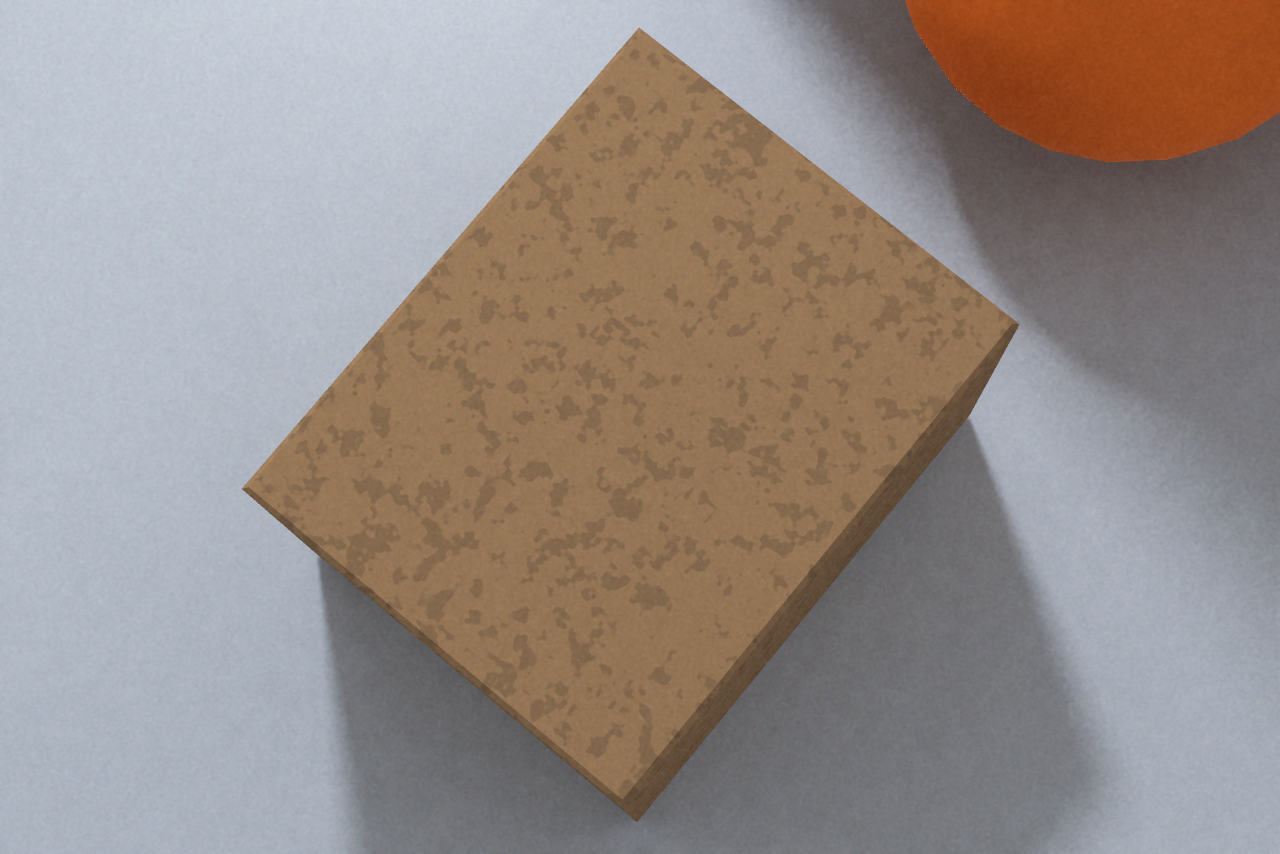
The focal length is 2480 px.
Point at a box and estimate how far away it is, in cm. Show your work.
Pixel: (636, 421)
Edges: (439, 655), (834, 181)
Size in pixels = sqrt((834 - 439)^2 + (655 - 181)^2) = 617 px
True size ≈ 8.5 cm
Depth = focal length * true size / size in pixels = 2480 * 8.5 / 617 = 34.2 cm
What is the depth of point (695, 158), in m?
0.347
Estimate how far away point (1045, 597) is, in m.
0.402
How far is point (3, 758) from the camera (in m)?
0.401
